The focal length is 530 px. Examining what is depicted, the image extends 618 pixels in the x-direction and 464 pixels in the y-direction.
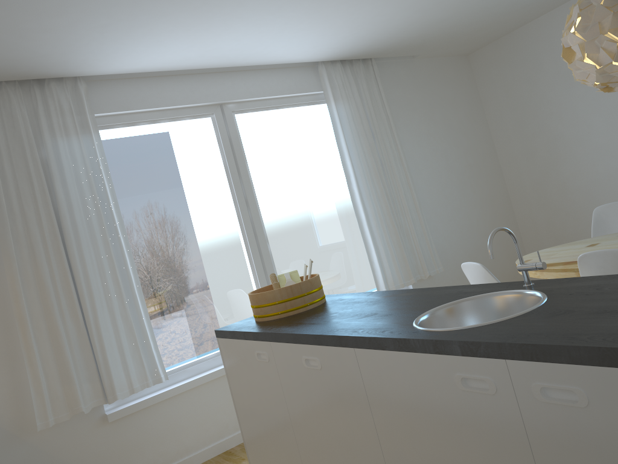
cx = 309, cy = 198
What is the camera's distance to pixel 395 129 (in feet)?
16.4

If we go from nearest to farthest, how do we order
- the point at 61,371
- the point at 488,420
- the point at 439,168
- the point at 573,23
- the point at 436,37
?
1. the point at 488,420
2. the point at 573,23
3. the point at 61,371
4. the point at 436,37
5. the point at 439,168

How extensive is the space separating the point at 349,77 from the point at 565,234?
270 centimetres

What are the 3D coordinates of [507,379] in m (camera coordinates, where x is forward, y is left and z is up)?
(1.26, -0.47, -0.42)

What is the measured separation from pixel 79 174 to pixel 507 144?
4.28 meters

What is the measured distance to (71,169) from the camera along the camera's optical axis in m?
3.44

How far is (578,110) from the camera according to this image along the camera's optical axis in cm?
502

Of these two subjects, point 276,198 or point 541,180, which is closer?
point 276,198

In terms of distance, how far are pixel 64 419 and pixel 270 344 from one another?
1.69 m

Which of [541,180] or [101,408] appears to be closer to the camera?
[101,408]

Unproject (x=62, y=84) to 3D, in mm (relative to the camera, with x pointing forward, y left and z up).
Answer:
(3532, 1630, 749)

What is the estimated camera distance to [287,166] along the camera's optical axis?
14.8 feet

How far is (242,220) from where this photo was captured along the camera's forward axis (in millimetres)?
4156

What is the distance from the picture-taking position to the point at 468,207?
5432 mm

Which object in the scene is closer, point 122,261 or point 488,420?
point 488,420

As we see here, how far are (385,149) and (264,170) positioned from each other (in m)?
1.20

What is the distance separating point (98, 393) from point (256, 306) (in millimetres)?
1390

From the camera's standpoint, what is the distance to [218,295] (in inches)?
156

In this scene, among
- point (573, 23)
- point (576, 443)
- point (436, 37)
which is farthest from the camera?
point (436, 37)

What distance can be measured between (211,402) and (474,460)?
2659mm

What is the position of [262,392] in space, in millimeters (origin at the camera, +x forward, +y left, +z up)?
(2406, 208, -874)

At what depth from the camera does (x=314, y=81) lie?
470 centimetres

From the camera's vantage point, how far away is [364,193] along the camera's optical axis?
15.3 feet
